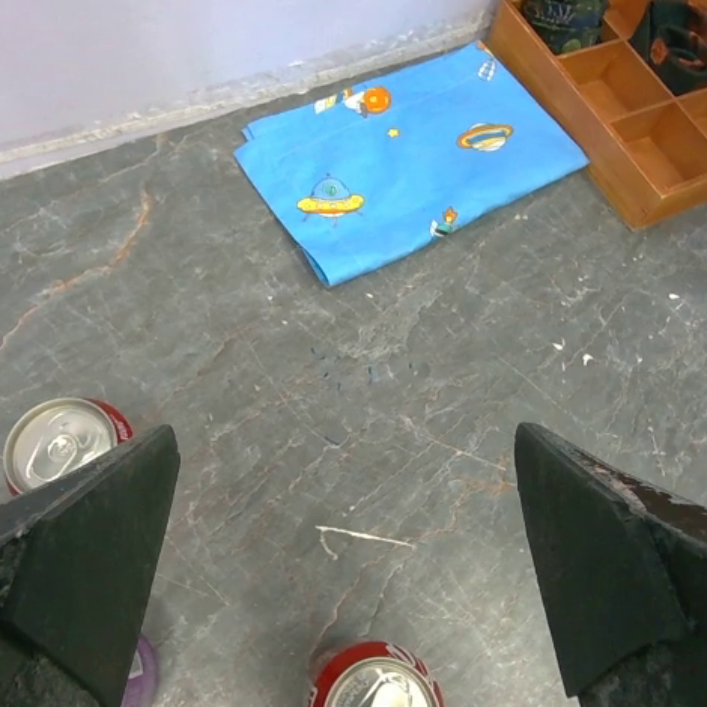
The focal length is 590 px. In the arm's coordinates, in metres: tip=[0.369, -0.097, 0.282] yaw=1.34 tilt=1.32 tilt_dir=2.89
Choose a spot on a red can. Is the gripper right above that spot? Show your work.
Red can: pixel (60, 444)
Going straight down, the gripper lands at: (314, 561)
Offset right in the picture ≈ -0.130 m
Offset up in the picture ≈ 0.041 m
Picture right, in the arm's axes = (cos(yaw), sin(yaw)) = (cos(1.34), sin(1.34)) = (0.229, 0.973)
Picture up, in the arm's axes = (-sin(yaw), cos(yaw)) = (-0.973, 0.229)
Move = offset right · picture right + offset up · picture up = -0.130 · (0.229, 0.973) + 0.041 · (-0.973, 0.229) = (-0.070, -0.117) m
Target = tip + move = (0.369, -0.097) + (-0.070, -0.117) = (0.299, -0.214) m
Distance to move = √((-0.070)² + (-0.117)²) = 0.136 m
Lined up (within 0.02 m)? 0.136 ≥ 0.02, so no
